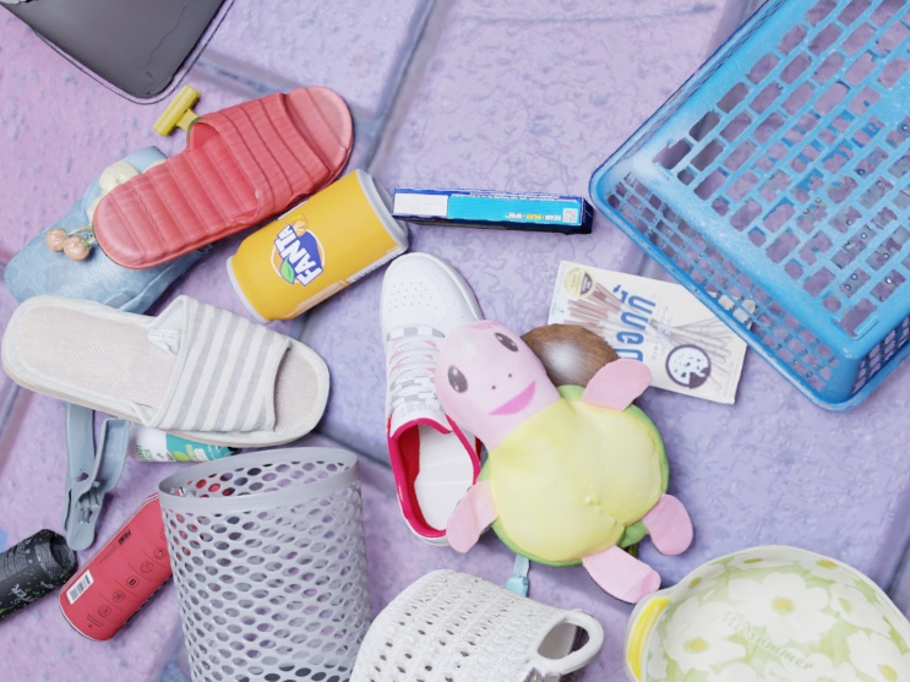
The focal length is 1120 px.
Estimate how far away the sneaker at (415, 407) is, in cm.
88.8
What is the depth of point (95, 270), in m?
0.927
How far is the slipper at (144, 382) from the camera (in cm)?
92.7
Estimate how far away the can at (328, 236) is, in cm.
94.4
